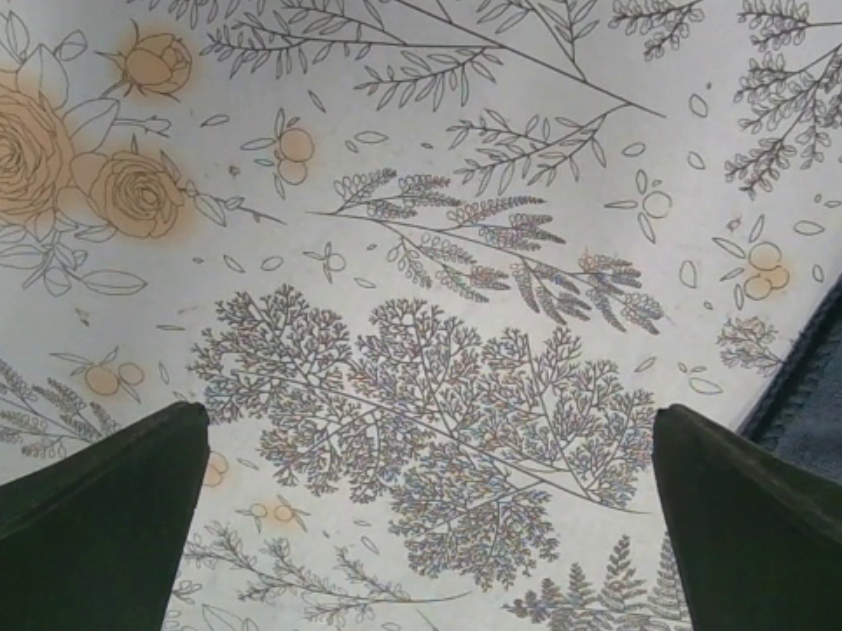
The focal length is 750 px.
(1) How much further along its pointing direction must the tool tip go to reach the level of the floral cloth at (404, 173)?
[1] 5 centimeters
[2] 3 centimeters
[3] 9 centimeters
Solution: [3] 9 centimeters
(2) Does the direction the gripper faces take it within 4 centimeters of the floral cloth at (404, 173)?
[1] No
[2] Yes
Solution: [2] Yes
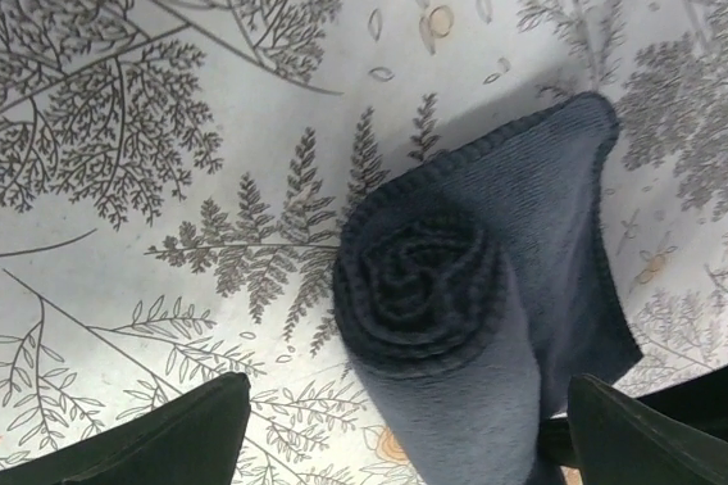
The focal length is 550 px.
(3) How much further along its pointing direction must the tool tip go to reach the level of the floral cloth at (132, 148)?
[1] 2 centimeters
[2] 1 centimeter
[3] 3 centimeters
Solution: [3] 3 centimeters
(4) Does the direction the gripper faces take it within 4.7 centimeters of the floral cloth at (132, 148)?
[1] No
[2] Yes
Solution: [1] No
